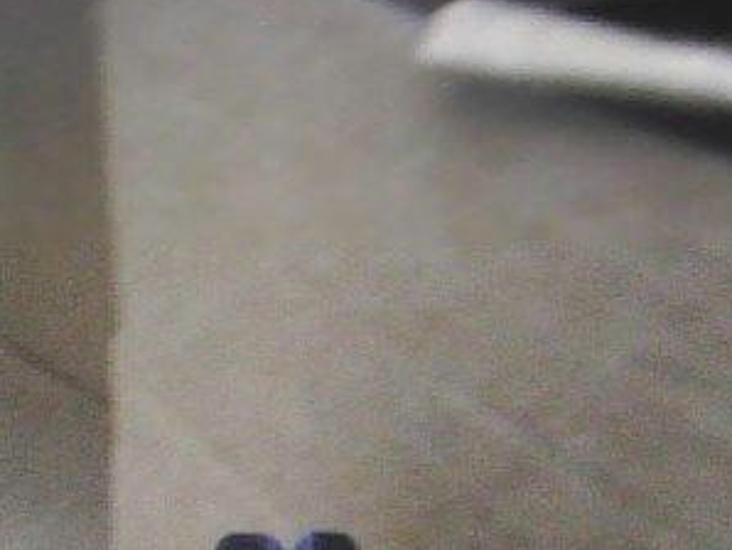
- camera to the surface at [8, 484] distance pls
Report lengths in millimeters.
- 333 millimetres
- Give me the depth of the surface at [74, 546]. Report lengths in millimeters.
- 320 millimetres
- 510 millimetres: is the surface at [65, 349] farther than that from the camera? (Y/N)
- N
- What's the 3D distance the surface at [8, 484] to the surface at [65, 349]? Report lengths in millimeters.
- 42 millimetres
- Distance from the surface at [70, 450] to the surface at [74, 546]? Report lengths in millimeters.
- 30 millimetres
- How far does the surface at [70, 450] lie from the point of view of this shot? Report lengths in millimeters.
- 339 millimetres
